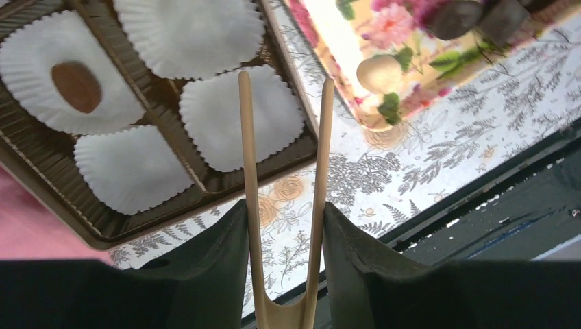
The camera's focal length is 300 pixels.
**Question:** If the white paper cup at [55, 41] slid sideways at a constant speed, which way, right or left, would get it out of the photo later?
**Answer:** Right

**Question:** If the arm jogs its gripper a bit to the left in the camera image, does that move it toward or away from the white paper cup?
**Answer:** Toward

